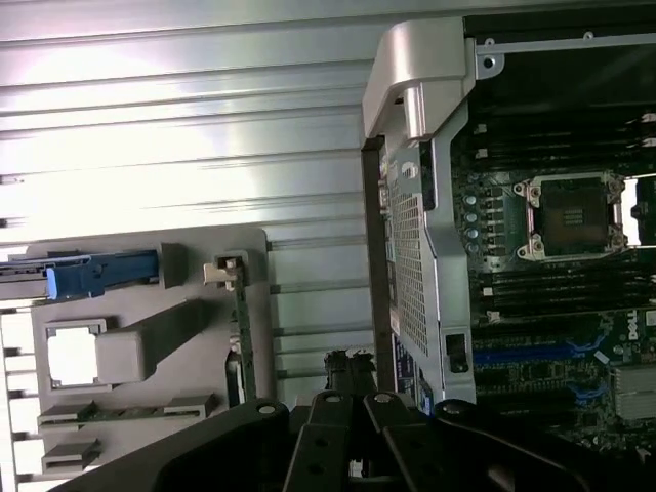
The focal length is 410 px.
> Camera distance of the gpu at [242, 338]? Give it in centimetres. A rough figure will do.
Approximately 29 centimetres.
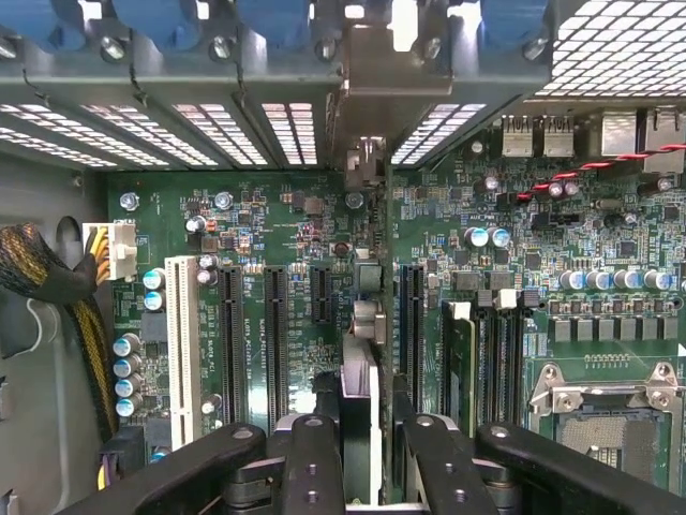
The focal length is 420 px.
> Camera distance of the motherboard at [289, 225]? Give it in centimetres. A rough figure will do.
Approximately 19 centimetres.
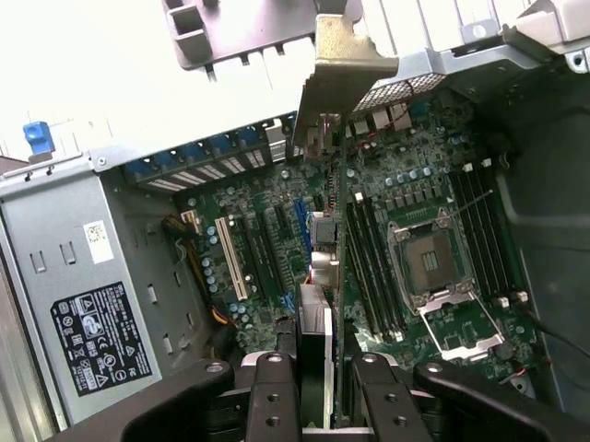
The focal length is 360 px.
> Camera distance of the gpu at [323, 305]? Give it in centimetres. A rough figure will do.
Approximately 13 centimetres.
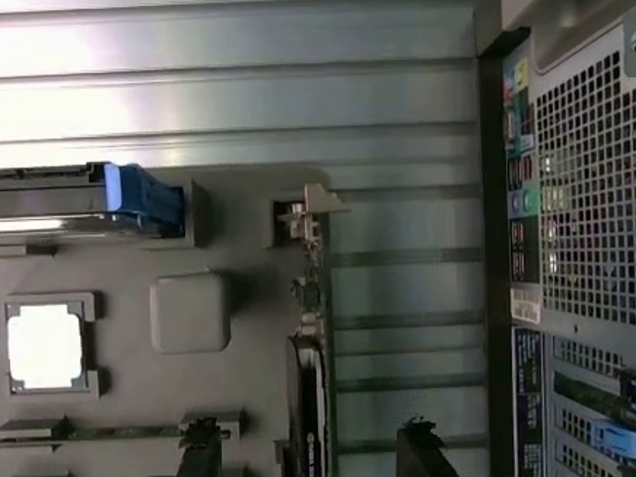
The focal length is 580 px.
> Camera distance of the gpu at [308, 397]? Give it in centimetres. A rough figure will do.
Approximately 28 centimetres.
